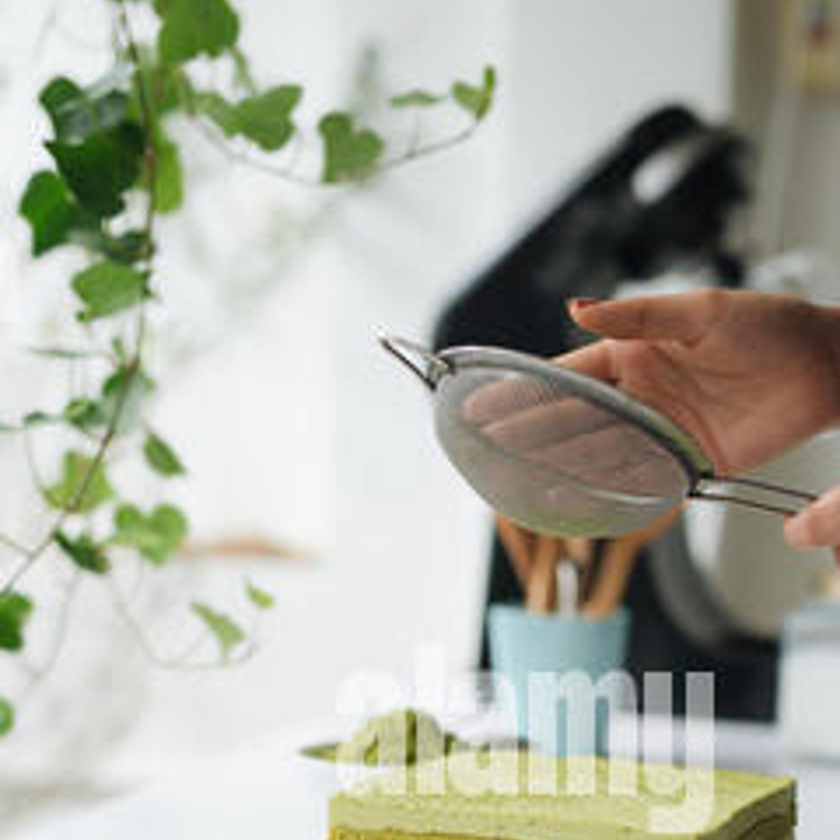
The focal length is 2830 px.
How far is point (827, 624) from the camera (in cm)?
153.8
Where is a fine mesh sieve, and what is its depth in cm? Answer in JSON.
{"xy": [565, 446], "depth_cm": 108.3}
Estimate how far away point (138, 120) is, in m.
1.171
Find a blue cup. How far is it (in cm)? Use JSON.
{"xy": [558, 677], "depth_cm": 147.4}
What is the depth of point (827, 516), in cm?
109.9
